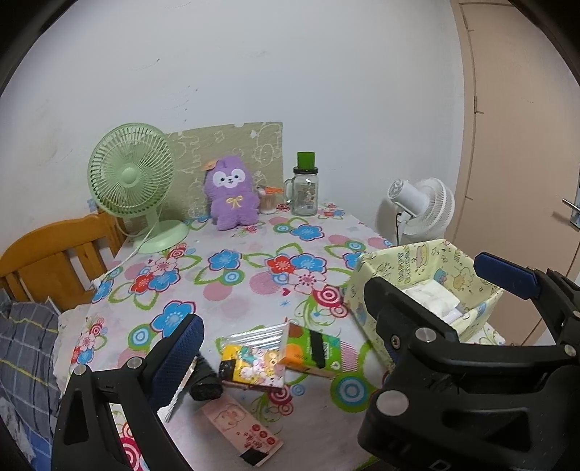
### Point (396, 174) or point (449, 233): which one is nearer the camera?
point (396, 174)

### Does point (158, 398) lie farther from the camera than point (424, 185)? (Y/N)
N

### How much distance separates the camera from point (141, 234) in millimeters?
530

